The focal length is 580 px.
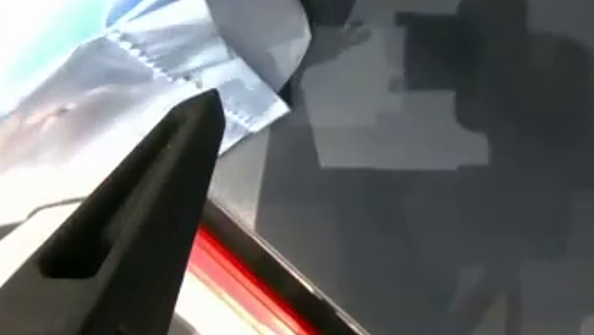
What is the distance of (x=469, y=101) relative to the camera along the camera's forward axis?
0.173 meters

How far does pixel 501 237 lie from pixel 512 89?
4.6 centimetres

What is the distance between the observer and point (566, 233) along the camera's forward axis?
6.51 inches

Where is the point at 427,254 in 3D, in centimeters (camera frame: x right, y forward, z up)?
(3.9, 17.1, -2.6)

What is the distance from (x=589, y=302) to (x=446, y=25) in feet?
0.314

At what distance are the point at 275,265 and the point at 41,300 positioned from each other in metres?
0.102

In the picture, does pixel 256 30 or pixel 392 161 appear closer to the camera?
pixel 256 30

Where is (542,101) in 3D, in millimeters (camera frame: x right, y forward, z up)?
(76, 169, 20)

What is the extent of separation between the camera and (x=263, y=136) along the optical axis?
0.180 m

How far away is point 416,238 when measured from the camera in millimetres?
172

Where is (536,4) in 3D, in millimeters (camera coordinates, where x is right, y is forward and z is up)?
(76, 172, 52)

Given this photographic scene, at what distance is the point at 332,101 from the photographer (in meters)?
0.179

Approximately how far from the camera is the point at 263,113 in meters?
0.170

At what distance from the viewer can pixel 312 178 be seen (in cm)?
17.7

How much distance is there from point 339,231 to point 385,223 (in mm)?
14

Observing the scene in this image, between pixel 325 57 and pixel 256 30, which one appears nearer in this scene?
pixel 256 30

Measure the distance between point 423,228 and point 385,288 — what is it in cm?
2.1

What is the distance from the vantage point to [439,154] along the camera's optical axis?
0.567 ft

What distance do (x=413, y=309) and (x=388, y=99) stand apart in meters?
0.064

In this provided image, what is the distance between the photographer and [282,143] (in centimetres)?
18.0
